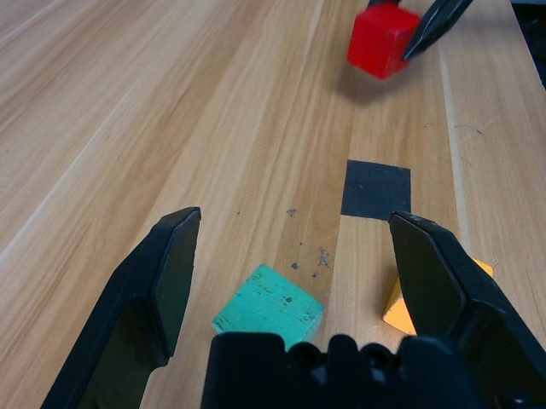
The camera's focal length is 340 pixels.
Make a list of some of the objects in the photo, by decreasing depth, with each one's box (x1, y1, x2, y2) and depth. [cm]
1. black square patch: [341, 160, 411, 221], 25.8 cm
2. yellow wooden block: [383, 259, 493, 335], 18.5 cm
3. green wooden cube: [212, 264, 323, 349], 16.8 cm

